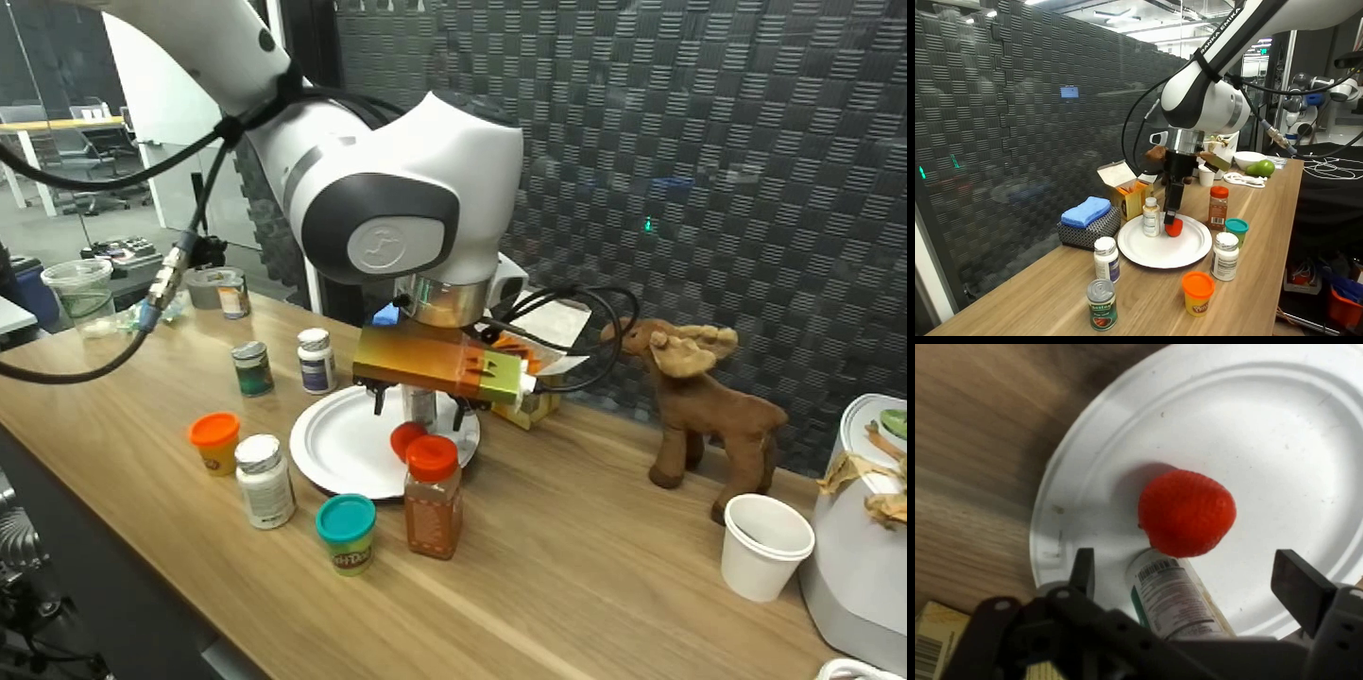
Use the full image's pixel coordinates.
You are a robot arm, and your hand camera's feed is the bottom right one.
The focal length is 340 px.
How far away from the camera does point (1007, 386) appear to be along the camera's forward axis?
14.4cm

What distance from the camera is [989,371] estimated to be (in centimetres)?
14.0

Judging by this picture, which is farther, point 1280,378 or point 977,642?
point 1280,378

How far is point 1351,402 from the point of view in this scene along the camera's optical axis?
0.171 m

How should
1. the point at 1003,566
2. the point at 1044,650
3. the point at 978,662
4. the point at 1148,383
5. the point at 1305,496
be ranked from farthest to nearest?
the point at 1305,496
the point at 1003,566
the point at 1148,383
the point at 1044,650
the point at 978,662

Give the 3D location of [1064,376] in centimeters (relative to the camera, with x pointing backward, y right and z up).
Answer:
(-14.9, -3.3, 5.9)

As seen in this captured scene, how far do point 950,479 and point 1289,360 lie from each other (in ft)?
0.527

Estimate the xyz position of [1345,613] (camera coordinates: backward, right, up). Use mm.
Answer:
(-102, 59, -29)

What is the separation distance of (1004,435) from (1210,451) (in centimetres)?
10.3

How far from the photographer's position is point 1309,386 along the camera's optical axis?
0.543 ft

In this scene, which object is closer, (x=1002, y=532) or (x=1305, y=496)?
(x=1002, y=532)

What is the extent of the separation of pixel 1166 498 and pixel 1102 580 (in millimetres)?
80

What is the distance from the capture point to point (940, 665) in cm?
16.1

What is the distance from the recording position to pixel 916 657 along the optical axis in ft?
0.510

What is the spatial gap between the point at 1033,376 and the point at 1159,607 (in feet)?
0.400

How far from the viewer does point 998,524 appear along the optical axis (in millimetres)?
174

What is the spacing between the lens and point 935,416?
0.467 ft

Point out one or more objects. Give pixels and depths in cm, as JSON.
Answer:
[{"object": "plate", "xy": [1287, 438], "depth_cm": 19.0}, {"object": "red ball", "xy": [1186, 513], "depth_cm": 15.2}, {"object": "bottle", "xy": [1177, 601], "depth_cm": 16.8}]
